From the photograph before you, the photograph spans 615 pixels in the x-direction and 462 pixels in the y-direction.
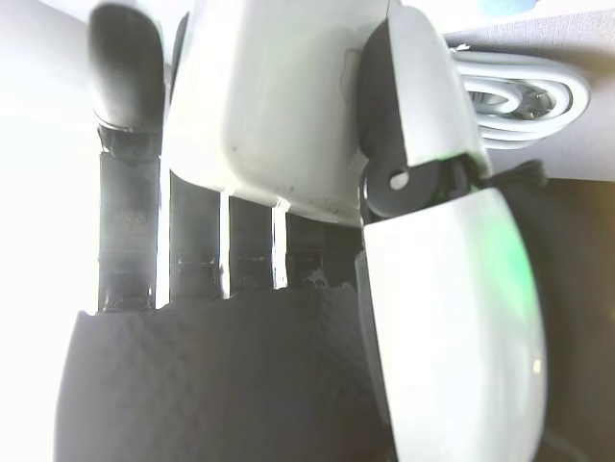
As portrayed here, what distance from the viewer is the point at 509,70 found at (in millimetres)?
167
